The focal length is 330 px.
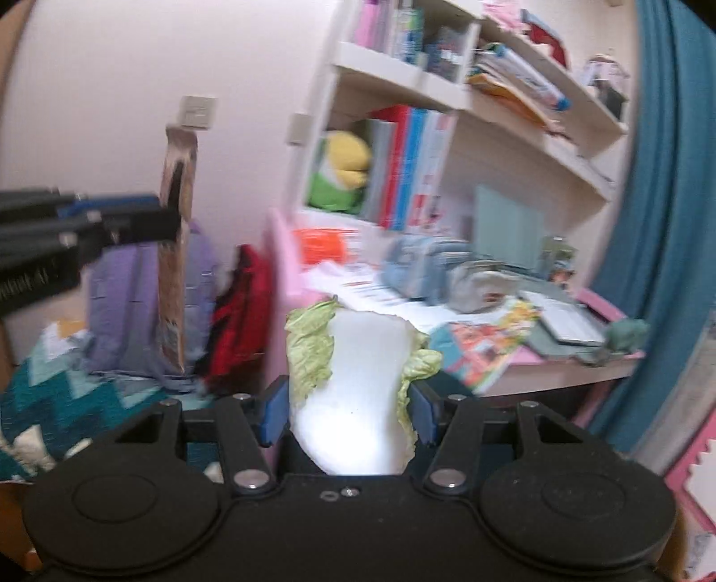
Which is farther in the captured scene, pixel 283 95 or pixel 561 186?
pixel 561 186

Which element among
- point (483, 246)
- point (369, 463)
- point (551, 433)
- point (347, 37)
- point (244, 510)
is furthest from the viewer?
point (483, 246)

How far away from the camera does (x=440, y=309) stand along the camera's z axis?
52.0cm

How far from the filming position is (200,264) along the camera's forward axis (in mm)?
727

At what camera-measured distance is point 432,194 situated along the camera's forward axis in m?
0.715

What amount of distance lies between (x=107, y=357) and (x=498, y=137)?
1240 mm

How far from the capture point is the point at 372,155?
0.660 meters

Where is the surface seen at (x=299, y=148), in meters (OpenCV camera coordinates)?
(-0.128, -0.376, 0.734)

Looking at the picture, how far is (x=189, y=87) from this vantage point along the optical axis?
0.626 meters

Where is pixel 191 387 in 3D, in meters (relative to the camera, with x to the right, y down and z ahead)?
(-0.368, 0.189, 0.687)

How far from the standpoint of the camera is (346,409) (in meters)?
0.127

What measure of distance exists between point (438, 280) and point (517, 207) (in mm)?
594

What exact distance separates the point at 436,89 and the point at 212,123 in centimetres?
53.8

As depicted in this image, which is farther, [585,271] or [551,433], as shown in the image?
[585,271]

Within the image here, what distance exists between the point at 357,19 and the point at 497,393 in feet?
2.603

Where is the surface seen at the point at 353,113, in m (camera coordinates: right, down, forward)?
(0.004, -0.481, 0.741)

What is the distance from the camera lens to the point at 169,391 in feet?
2.223

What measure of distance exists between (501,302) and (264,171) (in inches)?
25.20

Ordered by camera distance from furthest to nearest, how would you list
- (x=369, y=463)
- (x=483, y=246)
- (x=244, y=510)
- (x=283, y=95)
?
(x=483, y=246) > (x=283, y=95) > (x=369, y=463) > (x=244, y=510)

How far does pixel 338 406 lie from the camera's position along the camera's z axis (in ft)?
0.418

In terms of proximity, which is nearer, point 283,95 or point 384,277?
point 384,277

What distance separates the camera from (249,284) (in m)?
0.664

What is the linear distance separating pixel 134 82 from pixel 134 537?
95.6cm
